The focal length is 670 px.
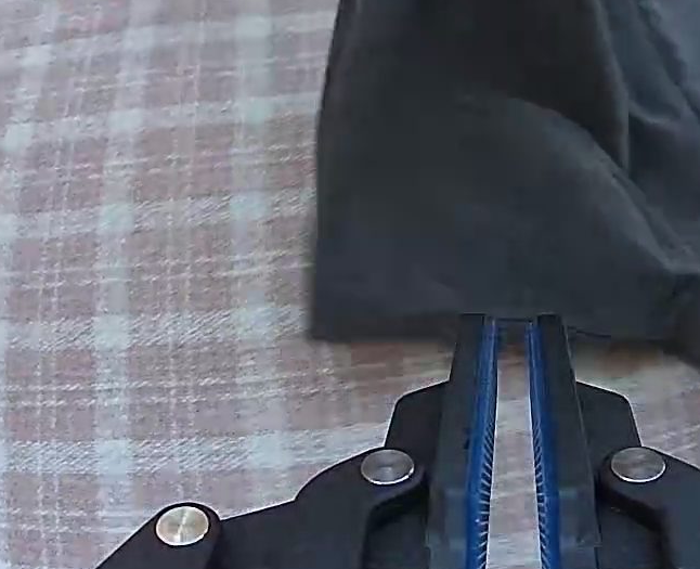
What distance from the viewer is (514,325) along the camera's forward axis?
18.9cm

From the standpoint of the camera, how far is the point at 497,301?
0.194m

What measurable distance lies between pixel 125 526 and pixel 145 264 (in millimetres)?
81

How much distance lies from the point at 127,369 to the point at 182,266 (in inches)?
1.46

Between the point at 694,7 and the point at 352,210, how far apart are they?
17.4 centimetres

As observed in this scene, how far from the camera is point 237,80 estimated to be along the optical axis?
0.232m

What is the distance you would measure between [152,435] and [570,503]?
146mm

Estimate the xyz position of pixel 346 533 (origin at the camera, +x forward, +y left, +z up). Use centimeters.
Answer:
(7.1, 0.2, -2.8)

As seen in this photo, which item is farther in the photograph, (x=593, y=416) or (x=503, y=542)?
(x=503, y=542)

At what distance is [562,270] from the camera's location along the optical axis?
0.190 m

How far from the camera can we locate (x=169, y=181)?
219 millimetres

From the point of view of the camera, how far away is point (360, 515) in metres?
0.073

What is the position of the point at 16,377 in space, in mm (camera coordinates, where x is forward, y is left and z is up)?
(197, 109, -34)

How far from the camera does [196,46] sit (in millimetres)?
239

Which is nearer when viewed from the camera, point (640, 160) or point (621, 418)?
point (621, 418)

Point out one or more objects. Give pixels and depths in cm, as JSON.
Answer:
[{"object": "pink plaid cloth", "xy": [114, 97], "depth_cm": 23.3}]

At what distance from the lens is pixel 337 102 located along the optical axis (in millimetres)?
194

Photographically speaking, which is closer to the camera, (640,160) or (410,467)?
(410,467)
